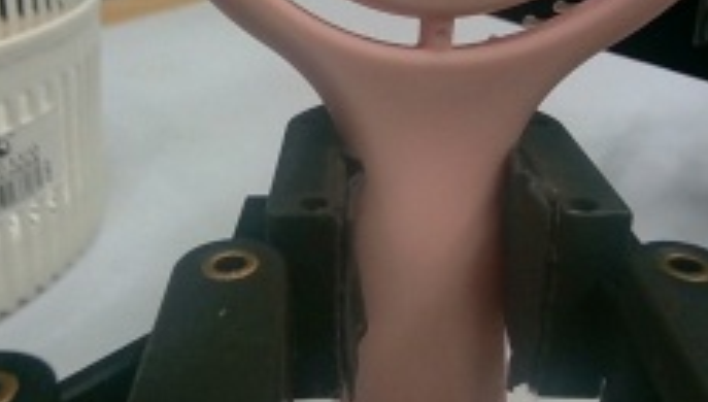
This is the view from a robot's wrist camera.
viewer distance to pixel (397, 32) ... 52 centimeters
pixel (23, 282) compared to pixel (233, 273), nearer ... pixel (233, 273)
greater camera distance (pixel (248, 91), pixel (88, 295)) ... pixel (248, 91)
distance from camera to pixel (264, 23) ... 7 centimeters
